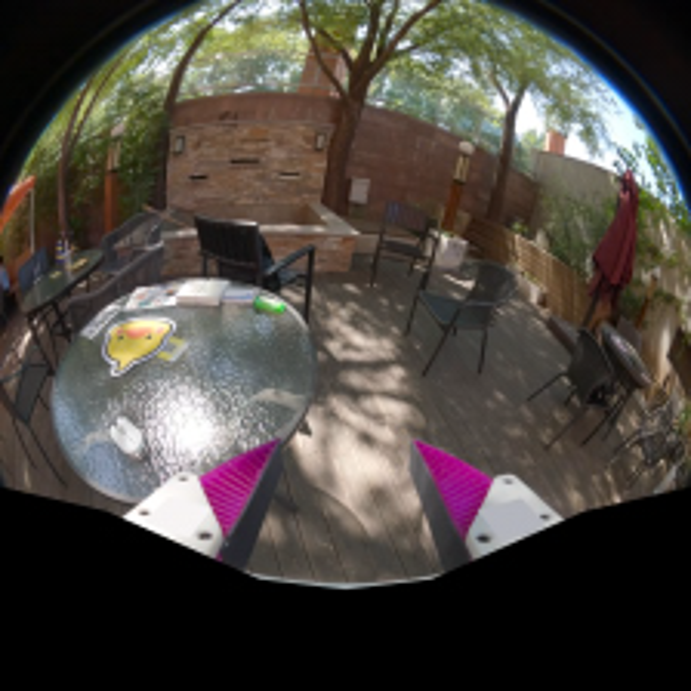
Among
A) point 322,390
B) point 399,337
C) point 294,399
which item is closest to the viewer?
point 294,399

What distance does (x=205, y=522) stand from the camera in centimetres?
6.5

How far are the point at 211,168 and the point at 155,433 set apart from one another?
4.240 metres

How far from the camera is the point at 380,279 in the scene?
9.706ft

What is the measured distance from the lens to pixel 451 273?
3677 mm

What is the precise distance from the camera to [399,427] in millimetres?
1425

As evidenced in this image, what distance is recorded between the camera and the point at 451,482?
0.327 feet

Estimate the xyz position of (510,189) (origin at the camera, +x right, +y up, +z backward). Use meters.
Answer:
(3.592, 3.382, -4.308)

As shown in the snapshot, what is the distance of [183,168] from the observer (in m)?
2.850

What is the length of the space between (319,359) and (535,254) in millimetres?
4277

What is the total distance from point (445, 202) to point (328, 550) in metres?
5.809

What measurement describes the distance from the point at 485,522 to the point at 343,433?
133.5cm

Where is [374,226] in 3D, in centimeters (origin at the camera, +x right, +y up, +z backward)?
(47.6, 195.0, -416.2)

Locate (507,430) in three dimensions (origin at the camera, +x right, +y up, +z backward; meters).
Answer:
(1.071, -0.569, -1.492)

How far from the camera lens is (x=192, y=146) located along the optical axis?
2.675 m

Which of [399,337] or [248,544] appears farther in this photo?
[399,337]

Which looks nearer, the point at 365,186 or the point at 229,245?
the point at 229,245

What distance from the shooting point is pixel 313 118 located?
308.9cm

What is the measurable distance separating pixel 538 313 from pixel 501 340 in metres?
1.690

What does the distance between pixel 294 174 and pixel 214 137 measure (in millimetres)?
1509

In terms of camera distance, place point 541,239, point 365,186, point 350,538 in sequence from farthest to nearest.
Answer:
1. point 541,239
2. point 365,186
3. point 350,538

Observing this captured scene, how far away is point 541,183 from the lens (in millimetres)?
4071
